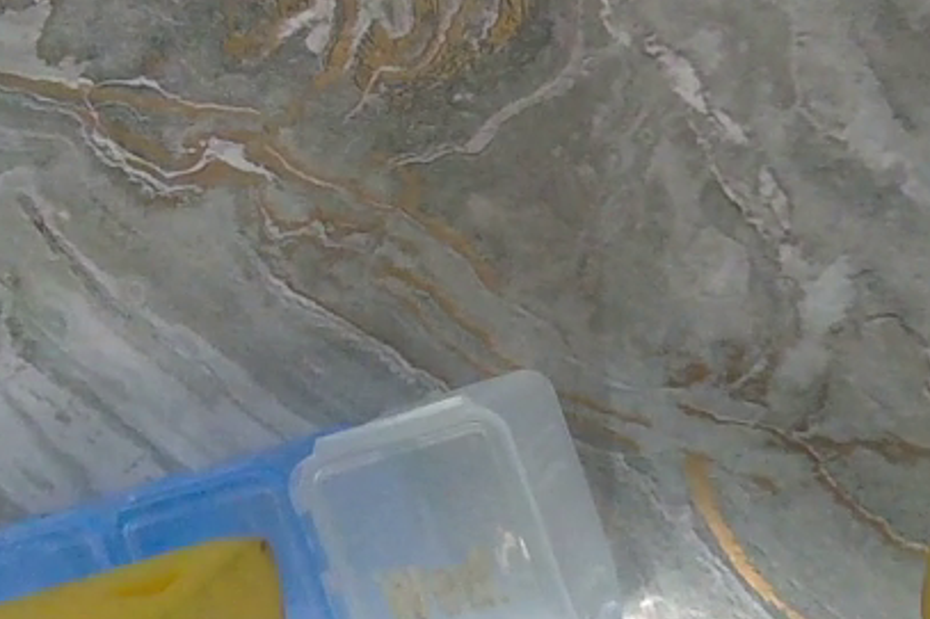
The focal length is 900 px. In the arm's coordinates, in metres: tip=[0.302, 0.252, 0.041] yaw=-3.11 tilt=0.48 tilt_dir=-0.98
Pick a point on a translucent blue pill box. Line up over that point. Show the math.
Translucent blue pill box: pixel (435, 533)
Where the gripper would land: (652, 497)
Offset right in the picture: about -0.020 m
Offset up in the picture: about 0.003 m
Picture right, in the arm's axes = (cos(yaw), sin(yaw)) = (cos(-3.11), sin(-3.11)) = (-1.000, -0.032)
Picture up, in the arm's axes = (-sin(yaw), cos(yaw)) = (0.032, -1.000)
Move = offset right * picture right + offset up * picture up = -0.020 * (-1.000, -0.032) + 0.003 * (0.032, -1.000) = (0.020, -0.002) m
New position = tip + move = (0.302, 0.252) + (0.020, -0.002) = (0.322, 0.250) m
Distance to move = sqrt(0.020^2 + (-0.002)^2) = 0.02010 m
Lined up to begin with (within 0.02 m)? 0.02010 >= 0.02, so no
